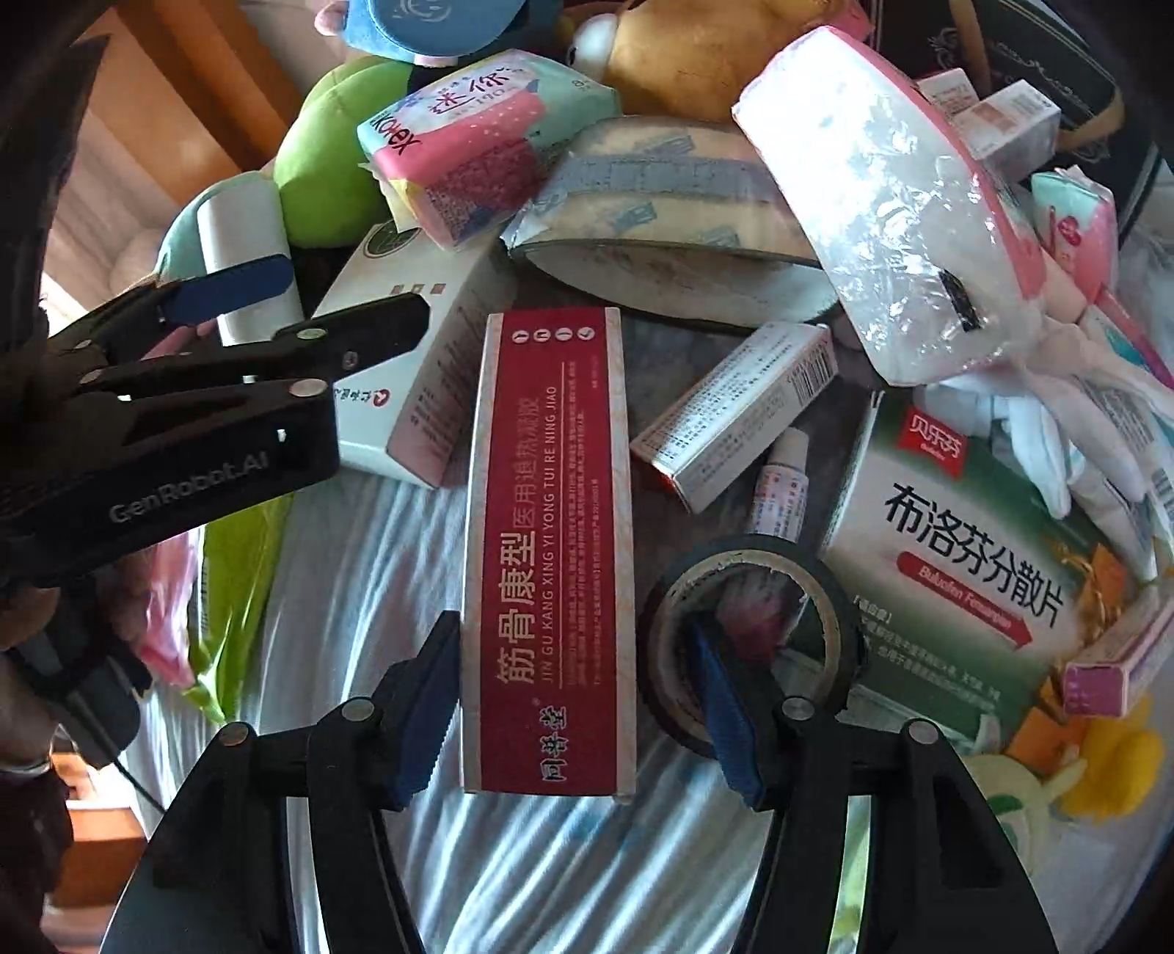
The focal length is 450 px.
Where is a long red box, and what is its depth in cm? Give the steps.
Position in the image: (546, 550)
Opposite edges: (466, 552), (633, 552)
Size in pixels = 633 - 466 = 167 px
Physical size ≈ 3.8 cm
Distance = focal length · physical size / size in pixels = 450 · 3.8 / 167 = 10.2 cm
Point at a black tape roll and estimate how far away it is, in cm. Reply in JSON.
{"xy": [749, 624], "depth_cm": 9.8}
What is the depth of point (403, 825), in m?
0.111
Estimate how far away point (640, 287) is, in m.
0.139
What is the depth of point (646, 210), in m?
0.114
